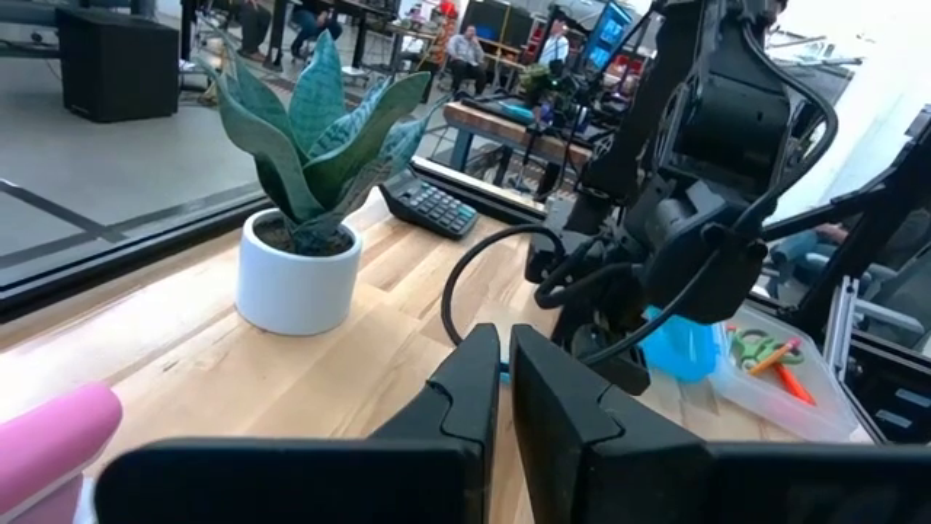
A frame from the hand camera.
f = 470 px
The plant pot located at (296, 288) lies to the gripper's left.
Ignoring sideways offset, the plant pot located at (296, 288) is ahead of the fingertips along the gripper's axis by 24.8 cm.
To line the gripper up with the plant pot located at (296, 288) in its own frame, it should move 14.8 cm to the left and 8.9 cm down.
